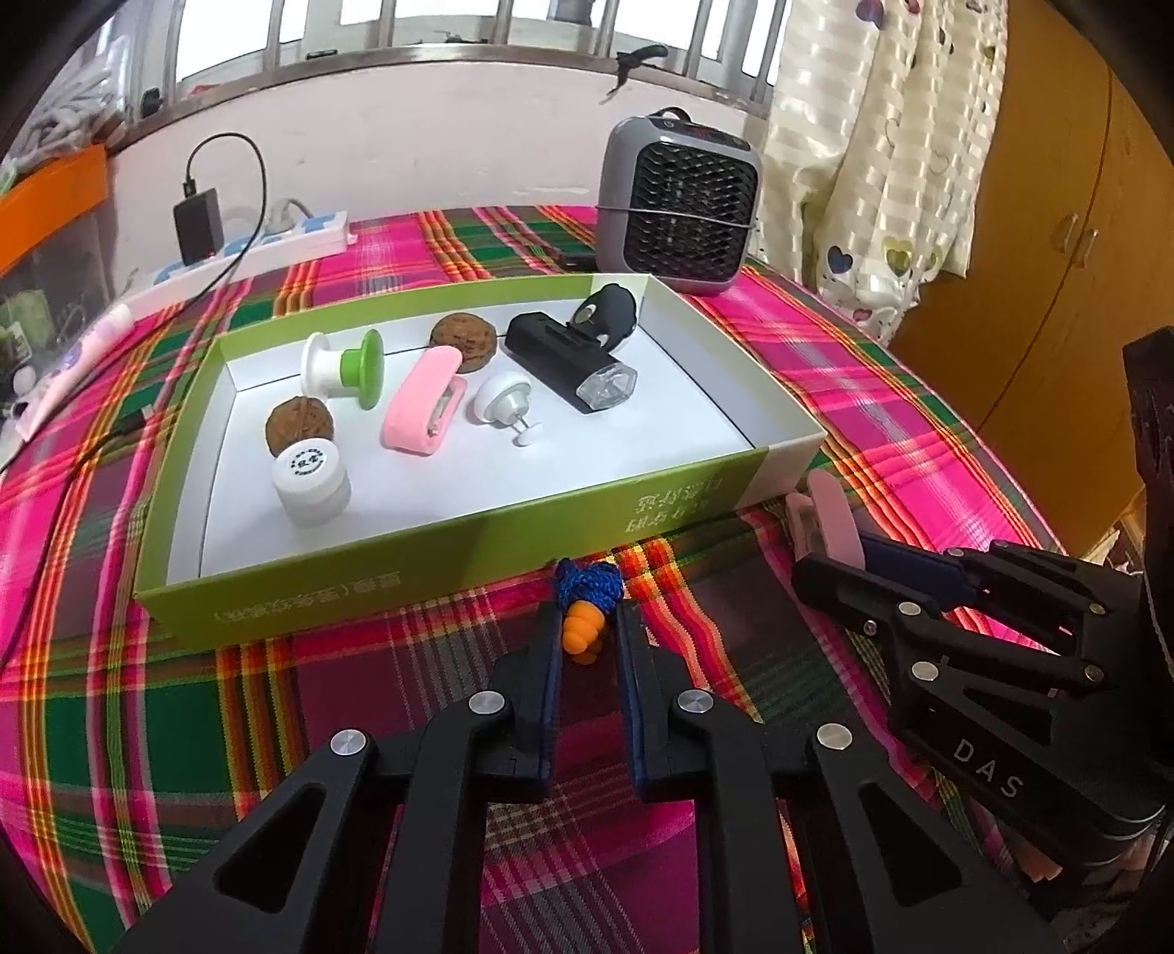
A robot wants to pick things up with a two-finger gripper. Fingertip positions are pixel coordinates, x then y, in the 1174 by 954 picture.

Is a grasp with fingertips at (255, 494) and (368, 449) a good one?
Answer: Yes

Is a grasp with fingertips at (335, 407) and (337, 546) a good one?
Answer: No

